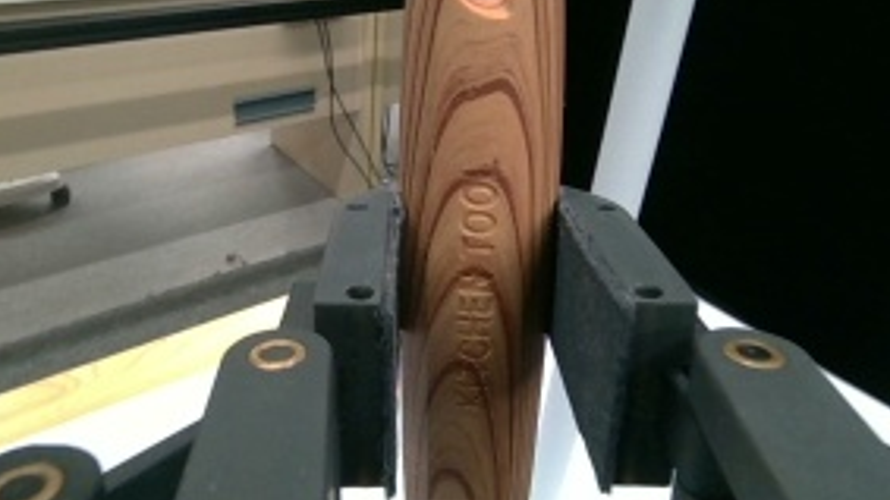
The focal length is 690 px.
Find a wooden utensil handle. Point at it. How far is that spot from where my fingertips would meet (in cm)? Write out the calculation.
Where the fingertips would meet: pixel (464, 253), depth ≈ 11.4 cm
Wooden utensil handle: pixel (482, 92), depth ≈ 9.1 cm
Forward = object depth - fingertip depth = 9.1 - 11.4 = -2.3 cm
Right of the fingertips ≈ 0.1 cm
Down from the fingertips ≈ -2.3 cm
Straight-line distance = √(forward² + right² + down²) = √((-2.3)² + 0.1² + (-2.3)²) = 3.3 cm
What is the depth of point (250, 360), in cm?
6.9
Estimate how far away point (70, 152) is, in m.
1.38
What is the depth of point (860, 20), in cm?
98.3
